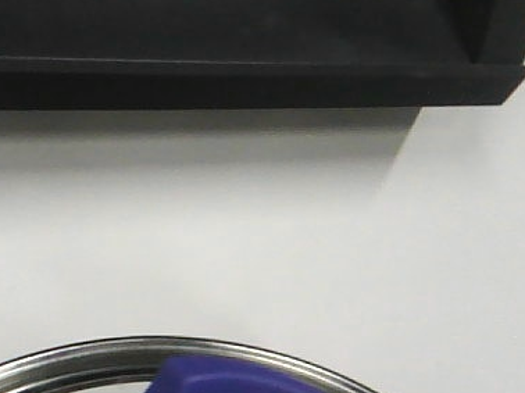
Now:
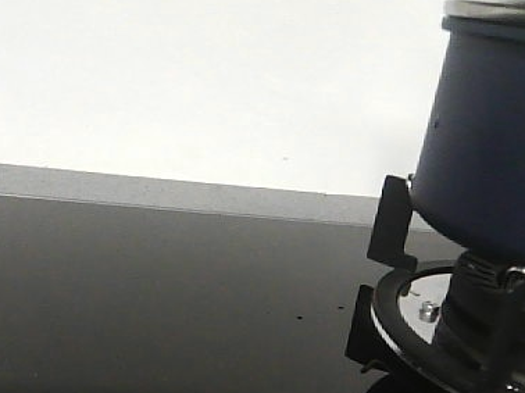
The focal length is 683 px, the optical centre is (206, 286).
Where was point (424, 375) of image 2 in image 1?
out of view
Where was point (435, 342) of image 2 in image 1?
out of view
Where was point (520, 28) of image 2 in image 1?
out of view
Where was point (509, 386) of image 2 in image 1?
out of view
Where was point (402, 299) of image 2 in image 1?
out of view
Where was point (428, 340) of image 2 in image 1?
out of view
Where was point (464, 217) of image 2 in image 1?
out of view
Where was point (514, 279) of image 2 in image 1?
out of view
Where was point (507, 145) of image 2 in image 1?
out of view
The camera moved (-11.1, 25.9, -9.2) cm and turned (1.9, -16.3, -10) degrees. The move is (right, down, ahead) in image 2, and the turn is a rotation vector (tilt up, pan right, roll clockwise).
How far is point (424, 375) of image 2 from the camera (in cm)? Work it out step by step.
In image 1: out of view, so can't triangulate
Depth by eye ≈ 30.3 cm
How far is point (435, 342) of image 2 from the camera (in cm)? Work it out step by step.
In image 1: out of view, so can't triangulate
Depth by eye ≈ 32.5 cm
